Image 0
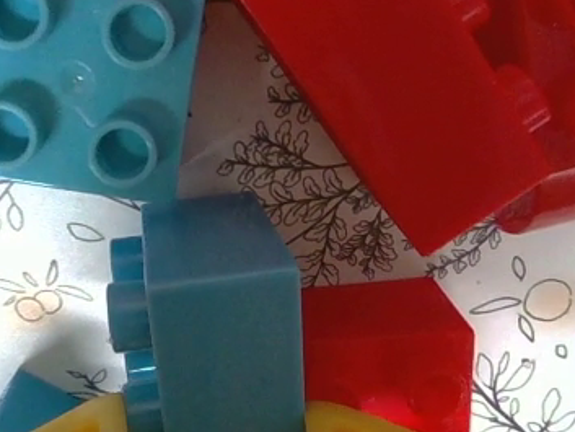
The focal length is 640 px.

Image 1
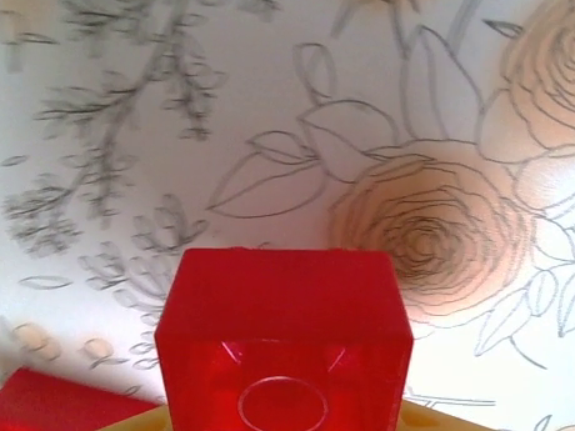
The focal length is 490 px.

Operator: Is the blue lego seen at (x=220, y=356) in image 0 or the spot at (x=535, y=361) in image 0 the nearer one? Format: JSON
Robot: {"answer": "blue lego seen at (x=220, y=356) in image 0"}
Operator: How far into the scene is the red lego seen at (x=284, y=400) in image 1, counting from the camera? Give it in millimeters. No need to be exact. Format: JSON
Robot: {"answer_mm": 66}
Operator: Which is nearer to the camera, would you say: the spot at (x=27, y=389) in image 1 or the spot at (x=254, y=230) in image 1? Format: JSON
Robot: {"answer": "spot at (x=254, y=230) in image 1"}
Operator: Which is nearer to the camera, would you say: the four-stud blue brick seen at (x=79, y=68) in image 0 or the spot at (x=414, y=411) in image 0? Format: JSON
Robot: {"answer": "four-stud blue brick seen at (x=79, y=68) in image 0"}
